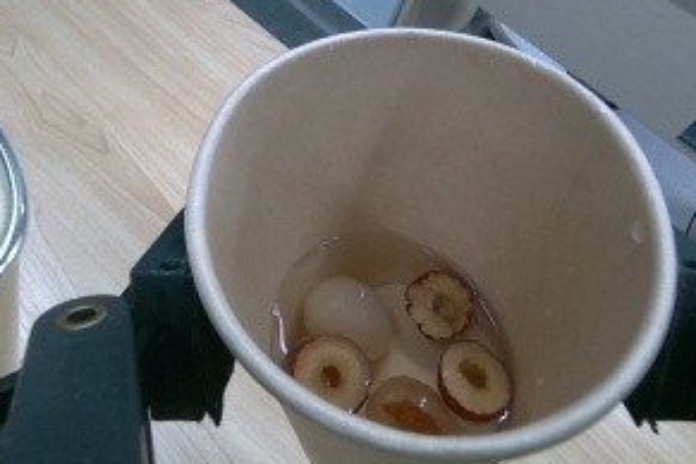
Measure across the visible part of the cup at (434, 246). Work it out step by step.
Real span ≈ 6.5 cm
Edge pixels: (190, 252), (670, 241)
Apparent span = √((670 - 190)² + (252 - 241)²) = 480 px
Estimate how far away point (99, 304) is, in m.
0.07
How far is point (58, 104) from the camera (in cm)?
31.3
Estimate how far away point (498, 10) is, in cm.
136.7
